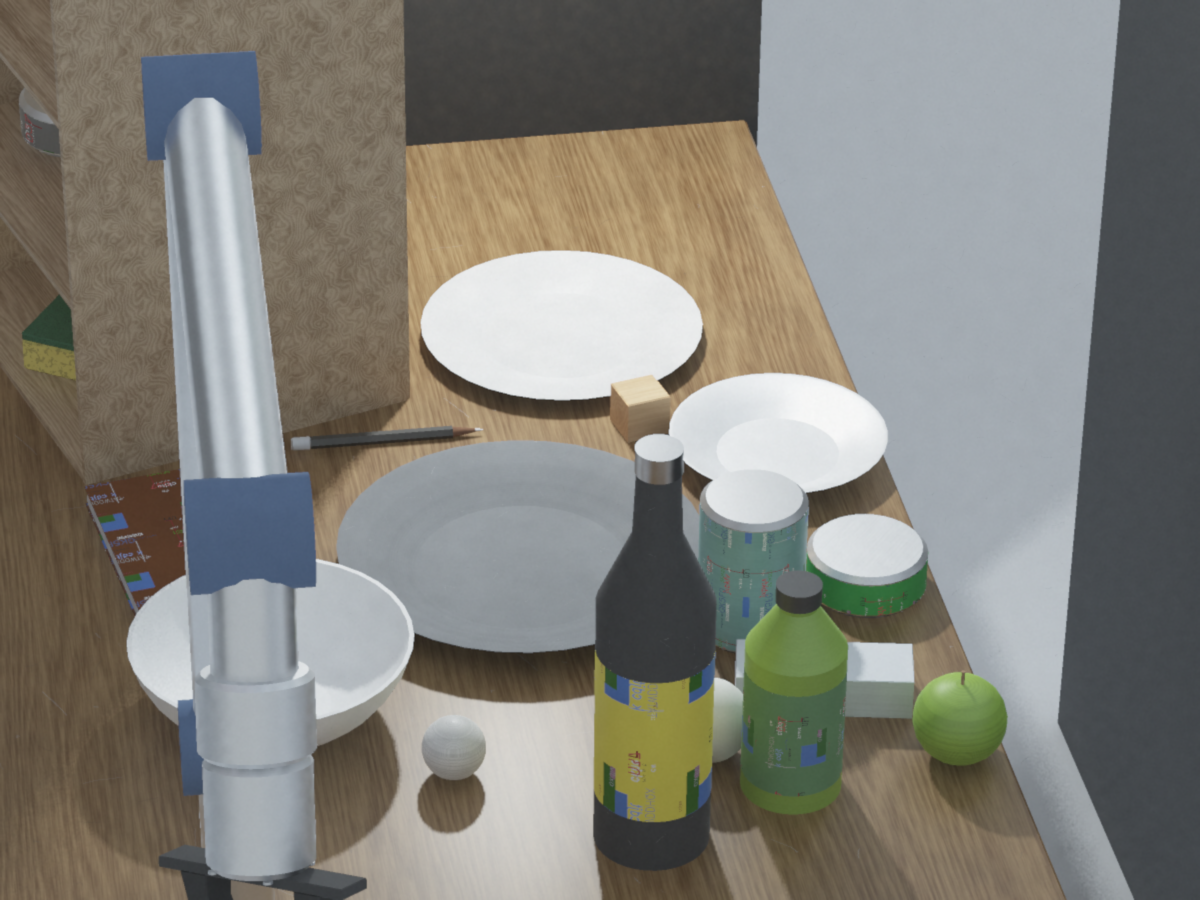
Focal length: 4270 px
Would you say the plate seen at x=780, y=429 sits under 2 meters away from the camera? Nope
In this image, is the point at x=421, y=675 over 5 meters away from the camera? Nope
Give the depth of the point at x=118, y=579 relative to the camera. 3.01 meters
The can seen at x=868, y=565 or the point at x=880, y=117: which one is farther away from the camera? The point at x=880, y=117
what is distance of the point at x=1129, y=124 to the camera 3.59 meters
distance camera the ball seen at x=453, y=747 2.79 meters
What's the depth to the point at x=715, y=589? 2.92 meters
